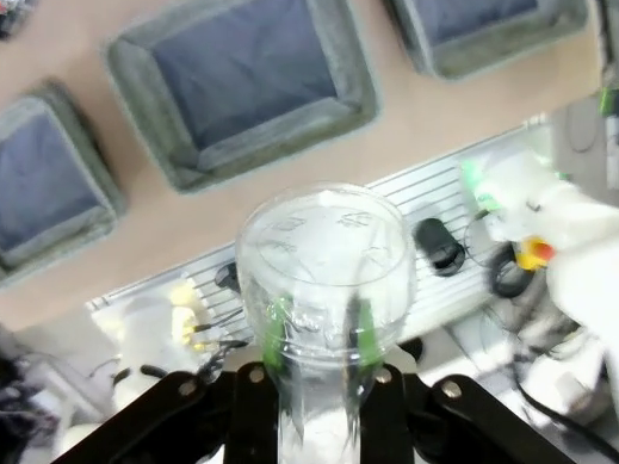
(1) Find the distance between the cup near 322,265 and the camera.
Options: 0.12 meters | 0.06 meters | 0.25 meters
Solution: 0.12 meters
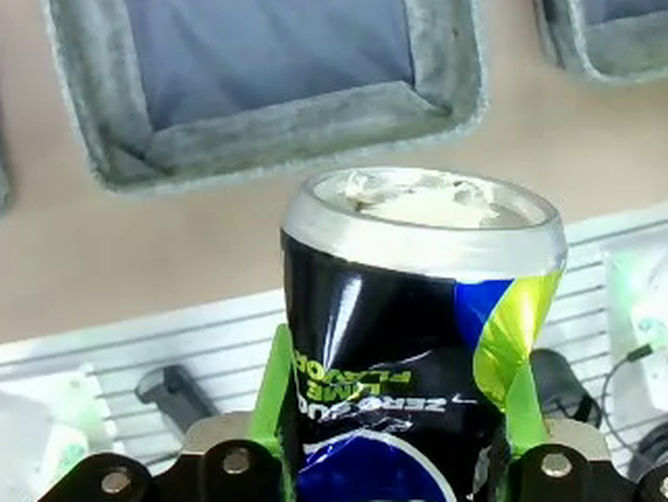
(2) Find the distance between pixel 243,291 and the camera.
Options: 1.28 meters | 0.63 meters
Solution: 0.63 meters
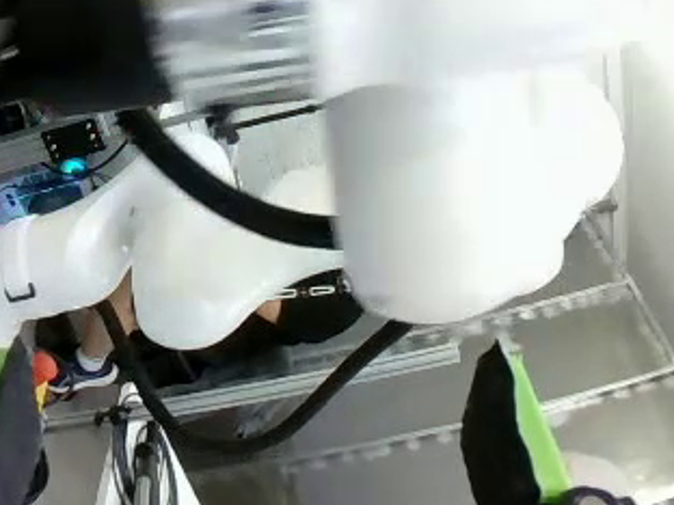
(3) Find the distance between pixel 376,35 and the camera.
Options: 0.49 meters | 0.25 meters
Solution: 0.25 meters
